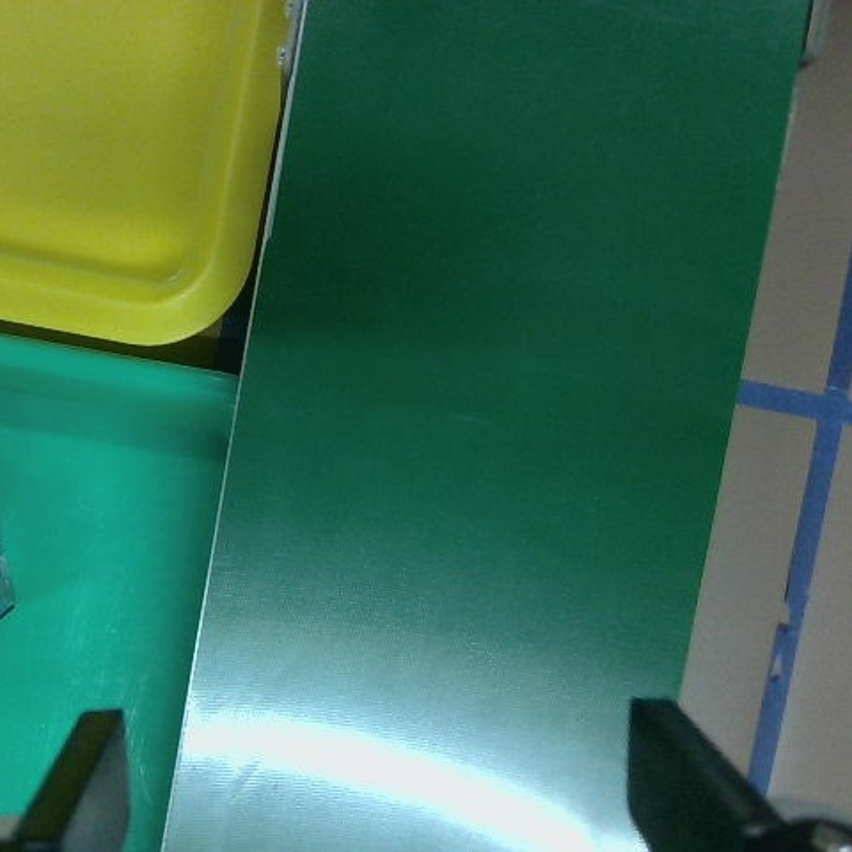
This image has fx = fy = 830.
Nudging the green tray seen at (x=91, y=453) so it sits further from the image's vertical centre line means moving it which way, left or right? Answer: left
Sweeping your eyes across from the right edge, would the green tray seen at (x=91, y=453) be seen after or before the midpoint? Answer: after
